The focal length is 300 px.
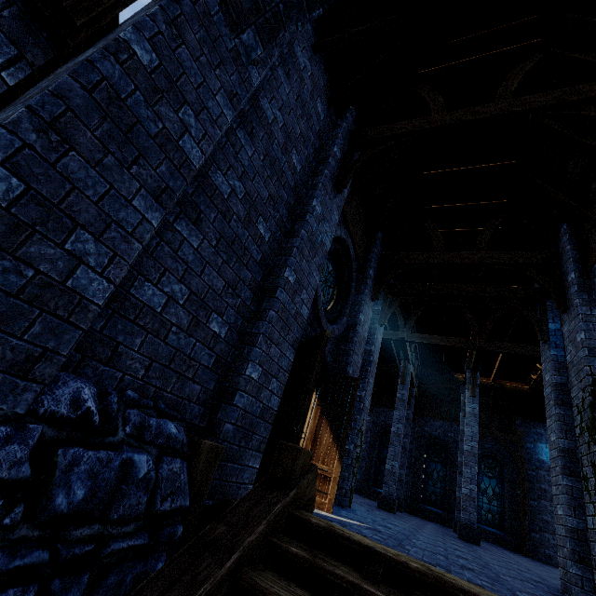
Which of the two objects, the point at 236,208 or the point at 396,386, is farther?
the point at 396,386

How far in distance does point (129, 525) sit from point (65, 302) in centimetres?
162

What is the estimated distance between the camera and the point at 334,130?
6.06m

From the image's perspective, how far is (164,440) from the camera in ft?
8.41

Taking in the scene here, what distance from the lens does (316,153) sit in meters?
5.59

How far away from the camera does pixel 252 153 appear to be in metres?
3.91

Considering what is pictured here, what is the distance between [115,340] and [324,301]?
5.22m

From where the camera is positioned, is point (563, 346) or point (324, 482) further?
point (563, 346)

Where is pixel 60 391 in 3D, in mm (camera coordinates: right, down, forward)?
(-1564, 615, 1959)

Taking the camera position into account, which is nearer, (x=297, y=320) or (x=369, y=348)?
(x=297, y=320)

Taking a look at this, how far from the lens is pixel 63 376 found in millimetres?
2074

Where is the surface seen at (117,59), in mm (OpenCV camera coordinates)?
(-1246, -1652, 2061)

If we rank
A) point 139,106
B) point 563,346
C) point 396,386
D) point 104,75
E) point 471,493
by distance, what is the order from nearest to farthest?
point 104,75, point 139,106, point 563,346, point 471,493, point 396,386

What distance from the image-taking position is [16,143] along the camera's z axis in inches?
63.7

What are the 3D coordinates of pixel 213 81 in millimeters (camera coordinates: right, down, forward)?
(-806, -2070, 2850)

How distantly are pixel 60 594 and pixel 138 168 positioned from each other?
8.86 feet

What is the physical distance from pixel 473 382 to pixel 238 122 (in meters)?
14.7

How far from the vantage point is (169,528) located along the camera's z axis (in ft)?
8.03

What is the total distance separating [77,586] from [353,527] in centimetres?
447

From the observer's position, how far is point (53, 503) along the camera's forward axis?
1.66 meters

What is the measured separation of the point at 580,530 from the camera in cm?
588

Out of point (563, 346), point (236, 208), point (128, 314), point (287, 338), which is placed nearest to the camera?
point (128, 314)

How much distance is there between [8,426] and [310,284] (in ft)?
13.0
